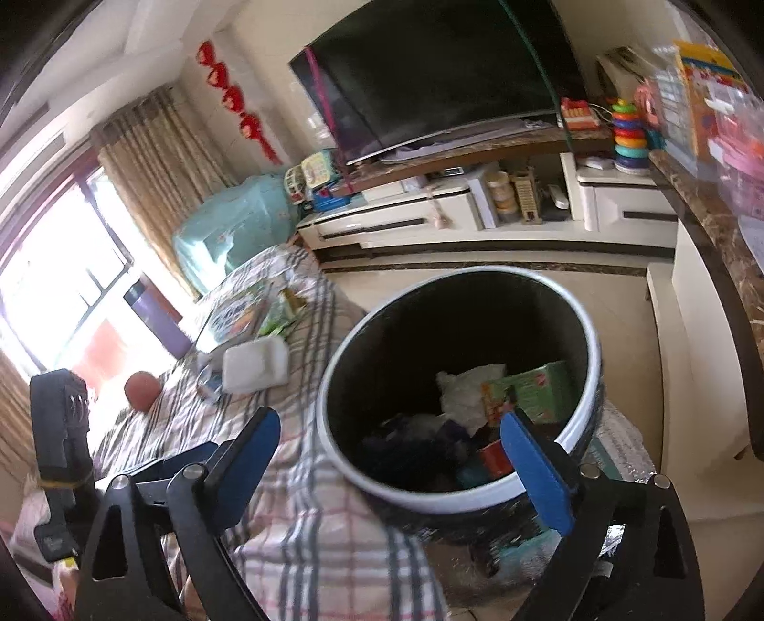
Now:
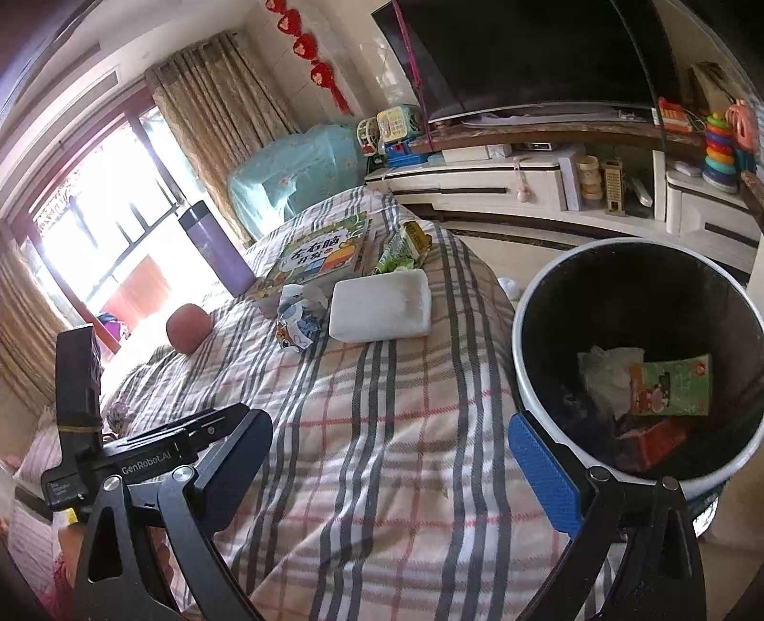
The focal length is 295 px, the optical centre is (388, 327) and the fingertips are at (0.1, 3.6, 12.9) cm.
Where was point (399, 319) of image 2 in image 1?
[262, 375]
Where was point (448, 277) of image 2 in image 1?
[309, 333]
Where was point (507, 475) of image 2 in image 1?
[317, 481]
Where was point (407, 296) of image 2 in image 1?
[265, 358]
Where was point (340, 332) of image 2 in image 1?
[230, 387]
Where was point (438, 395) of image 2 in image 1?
[289, 428]
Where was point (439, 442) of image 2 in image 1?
[286, 462]
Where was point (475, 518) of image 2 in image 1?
[303, 513]
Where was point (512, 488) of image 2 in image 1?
[321, 491]
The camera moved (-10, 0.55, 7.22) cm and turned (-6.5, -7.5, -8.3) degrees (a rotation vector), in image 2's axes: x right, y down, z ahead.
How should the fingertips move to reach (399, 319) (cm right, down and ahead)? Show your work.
Same point in image 1: (262, 375)
Lens distortion: too large to triangulate
Depth by eye ≈ 21.6 cm
Right of the camera = (x − centre x) × depth / focal length = (399 − 388) × 21.6 / 295 = 0.8 cm
Down from the camera = (y − centre y) × depth / focal length = (319 − 327) × 21.6 / 295 = -0.6 cm
Offset = (right, down, depth) − fingertips = (0.8, -0.6, 21.6) − (0.1, 3.6, 12.9) = (0.7, -4.2, 8.7) cm
If I closed now, would that point be between the fingertips? no
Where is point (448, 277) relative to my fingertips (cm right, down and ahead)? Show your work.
Same point in image 1: (309, 333)
Lens distortion: small
With the camera's turn undone = (309, 333) rotated by (6.5, 7.5, 8.3) degrees = (351, 291)
Parallax in x = 351 − 448 = -97 px
Pixels from centre = 351 − 388 = -37 px
Depth = (focal length × move right − pixels from centre × move ahead) / parallax = (295 × (-10) − (-37) × 7.22) / (-97) = (-2950 − (-267.14)) / (-97) = -2682.86 / (-97) = 27.7 cm
Right of the camera ≈ 5.8 cm
Down from the camera ≈ -4.8 cm
Offset = (right, down, depth) − fingertips = (5.8, -4.8, 27.7) − (0.1, 3.6, 12.9) = (5.7, -8.4, 14.8) cm
If I closed now, would that point be between the fingertips? no
